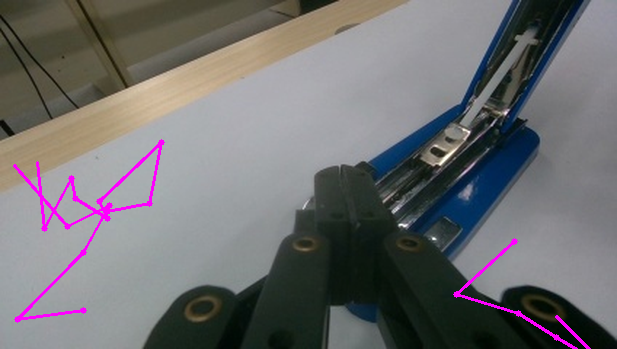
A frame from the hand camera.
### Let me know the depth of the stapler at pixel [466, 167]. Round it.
13 cm.

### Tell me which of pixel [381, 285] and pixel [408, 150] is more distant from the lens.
Pixel [408, 150].

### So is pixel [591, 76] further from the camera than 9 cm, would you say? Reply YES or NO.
YES.

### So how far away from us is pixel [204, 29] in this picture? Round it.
134 cm.

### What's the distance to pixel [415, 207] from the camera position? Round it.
12 cm.

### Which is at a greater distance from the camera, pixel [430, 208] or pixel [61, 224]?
Pixel [61, 224].

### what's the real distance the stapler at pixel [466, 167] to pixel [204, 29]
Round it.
145 cm.

